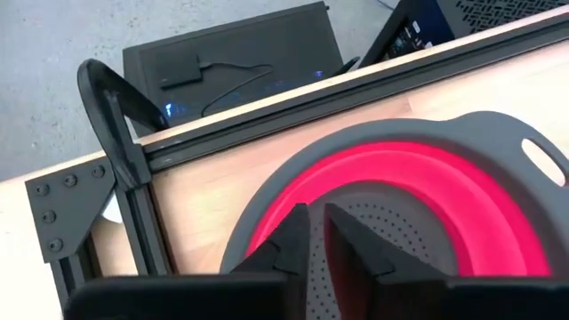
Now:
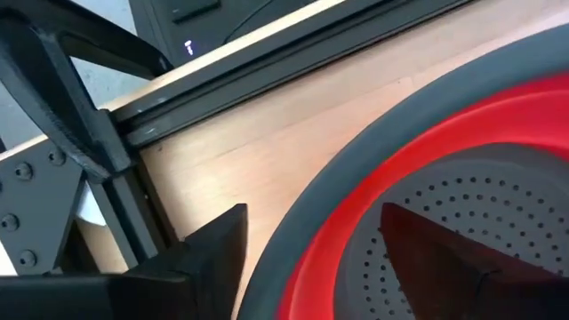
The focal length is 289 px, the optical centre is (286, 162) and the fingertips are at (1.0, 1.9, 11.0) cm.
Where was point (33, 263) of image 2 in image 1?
[59, 248]
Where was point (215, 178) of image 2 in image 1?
[203, 197]
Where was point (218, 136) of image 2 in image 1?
[210, 168]
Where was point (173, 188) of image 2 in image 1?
[172, 202]
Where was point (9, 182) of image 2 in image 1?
[57, 187]
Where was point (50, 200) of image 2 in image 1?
[85, 201]
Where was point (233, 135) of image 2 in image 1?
[220, 168]
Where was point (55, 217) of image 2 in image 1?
[85, 214]
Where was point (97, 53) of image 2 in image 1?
[131, 109]
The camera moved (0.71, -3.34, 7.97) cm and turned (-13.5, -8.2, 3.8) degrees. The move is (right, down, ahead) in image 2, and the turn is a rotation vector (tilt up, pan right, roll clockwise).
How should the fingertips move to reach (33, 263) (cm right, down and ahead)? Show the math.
Match in image 1: (59, 248)
Lens distortion: small
With the camera's turn undone = (59, 248) rotated by (13.5, 8.2, -3.8) degrees = (130, 185)
Disparity in x = 130 − 33 = 97 px
Pixels from centre = 130 − 286 = -156 px
Depth = (focal length × move right − pixels from centre × move ahead) / disparity = (289 × 0.71 − (-156) × 7.97) / 97 = (205.19 − (-1243.32)) / 97 = 1448.51 / 97 = 14.9 cm
Right of the camera ≈ -13.3 cm
Down from the camera ≈ 5.2 cm
From the fingertips = (right, down, depth) − fingertips = (-13.3, 5.2, 14.9) − (1.0, 1.9, 11.0) = (-14.3, 3.3, 3.9) cm
Is that point where the fingertips would close? no
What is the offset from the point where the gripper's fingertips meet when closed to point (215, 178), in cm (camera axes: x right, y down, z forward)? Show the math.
Match in image 1: (203, 197)
Lens distortion: small
With the camera's turn undone = (203, 197) rotated by (13.5, 8.2, -3.8) degrees = (247, 132)
Disparity in y = 132 − 178 = -46 px
Pixels from centre = 132 − 162 = -30 px
Depth = (focal length × move down − pixels from centre × move ahead) / disparity = (289 × (-3.34) − (-30) × 7.97) / (-46) = (-965.26 − (-239.1)) / (-46) = -726.16 / (-46) = 15.8 cm
Right of the camera = (x − centre x) × depth / focal length = (215 − 286) × 15.8 / 289 = -3.9 cm
Down from the camera = (y − centre y) × depth / focal length = (178 − 162) × 15.8 / 289 = 0.9 cm
From the fingertips = (right, down, depth) − fingertips = (-3.9, 0.9, 15.8) − (1.0, 1.9, 11.0) = (-4.9, -1.0, 4.8) cm
Is that point where the fingertips would close? no
